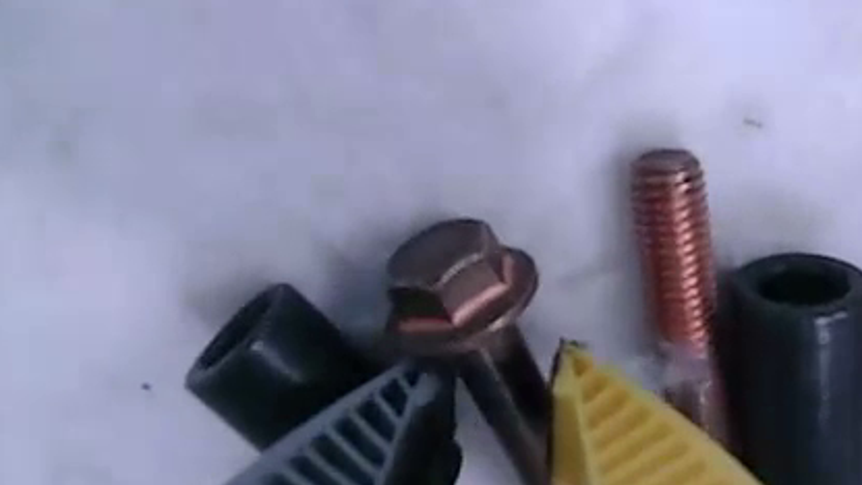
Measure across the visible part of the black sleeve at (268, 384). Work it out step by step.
Real size ~ 1.7 cm
Edges: (231, 426), (327, 320)
Apparent size = sqrt((327 - 231)**2 + (426 - 320)**2) = 143 px
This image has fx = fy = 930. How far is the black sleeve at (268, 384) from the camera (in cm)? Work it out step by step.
Distance from the camera = focal length * real size / apparent size = 930 * 1.7 / 143 = 11.1 cm
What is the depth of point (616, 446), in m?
0.101
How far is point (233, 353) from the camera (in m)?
0.112
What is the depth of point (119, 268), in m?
0.122
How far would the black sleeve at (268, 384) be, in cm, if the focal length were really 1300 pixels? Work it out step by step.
Distance from the camera = focal length * real size / apparent size = 1300 * 1.7 / 143 = 15.5 cm
